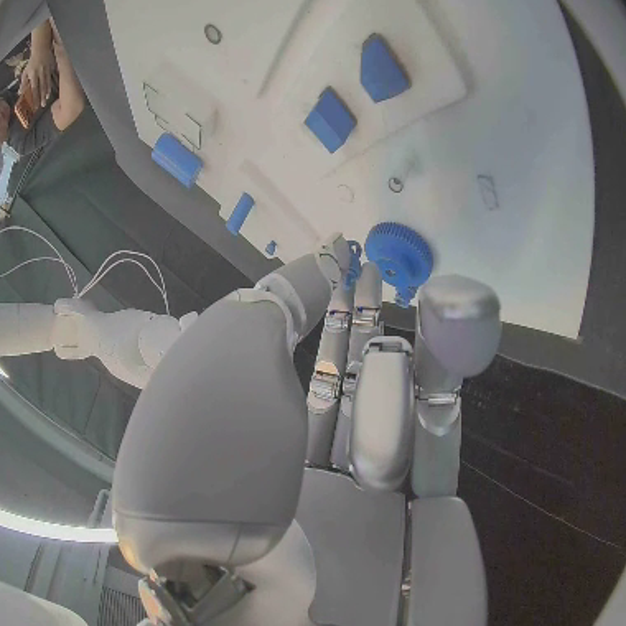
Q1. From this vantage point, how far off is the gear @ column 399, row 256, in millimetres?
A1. 165 millimetres

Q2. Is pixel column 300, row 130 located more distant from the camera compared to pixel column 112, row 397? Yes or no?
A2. no

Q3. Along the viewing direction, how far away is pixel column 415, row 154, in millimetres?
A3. 111 millimetres

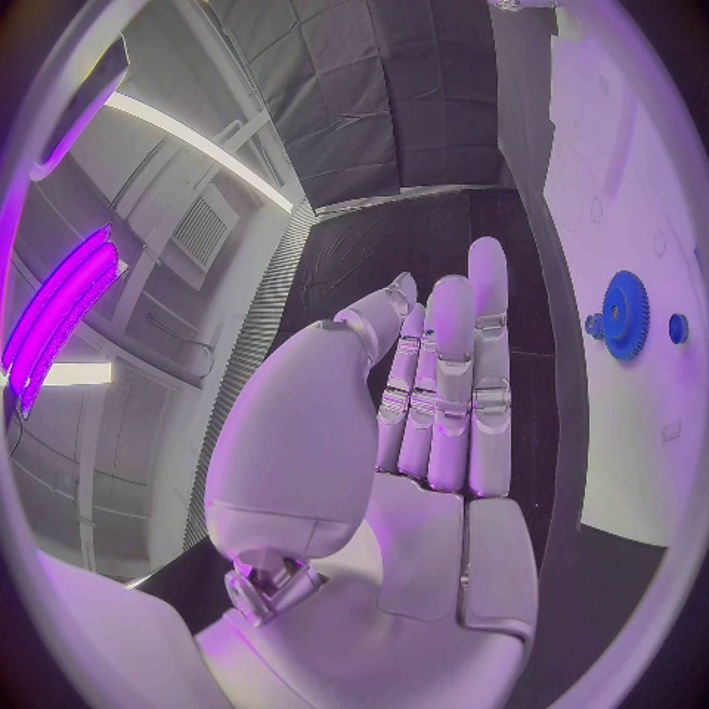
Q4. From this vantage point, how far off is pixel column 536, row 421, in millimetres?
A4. 576 millimetres

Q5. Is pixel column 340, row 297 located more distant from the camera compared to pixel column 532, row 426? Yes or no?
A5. yes

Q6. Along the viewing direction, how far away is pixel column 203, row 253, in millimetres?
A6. 1424 millimetres

